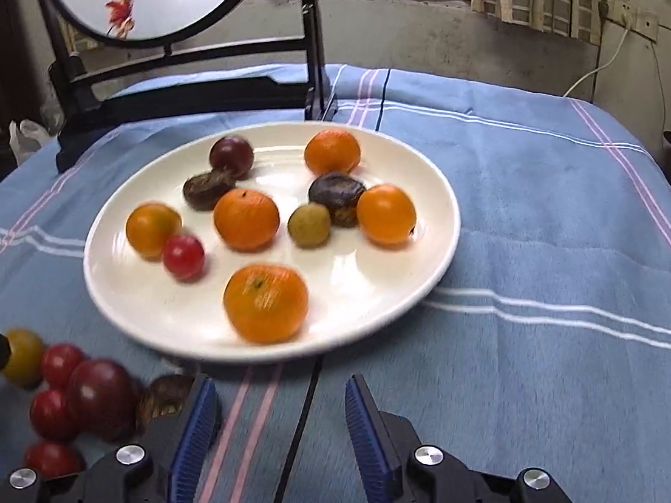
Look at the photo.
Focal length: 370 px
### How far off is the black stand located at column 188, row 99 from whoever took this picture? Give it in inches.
15.7 in

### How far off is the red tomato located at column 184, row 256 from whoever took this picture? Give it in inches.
8.8 in

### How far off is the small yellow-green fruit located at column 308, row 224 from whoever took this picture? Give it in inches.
9.2 in

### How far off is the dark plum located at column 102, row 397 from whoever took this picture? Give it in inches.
6.1 in

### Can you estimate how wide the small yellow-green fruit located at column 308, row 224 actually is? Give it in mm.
28 mm

